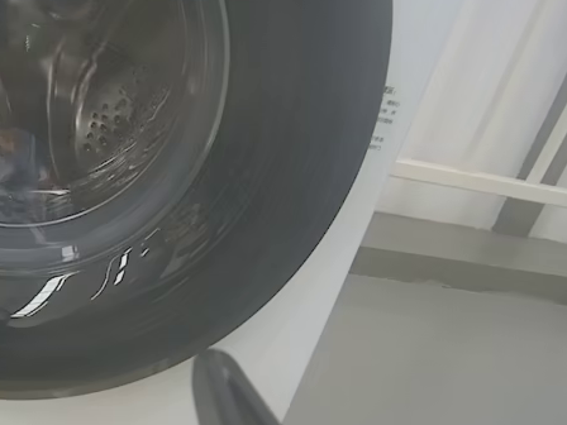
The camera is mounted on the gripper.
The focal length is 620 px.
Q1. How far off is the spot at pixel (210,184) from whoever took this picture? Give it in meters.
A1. 0.429 m.

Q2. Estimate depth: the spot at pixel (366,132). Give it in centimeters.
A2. 42.3 cm.

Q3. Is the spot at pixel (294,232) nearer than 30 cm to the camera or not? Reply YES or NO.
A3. NO.

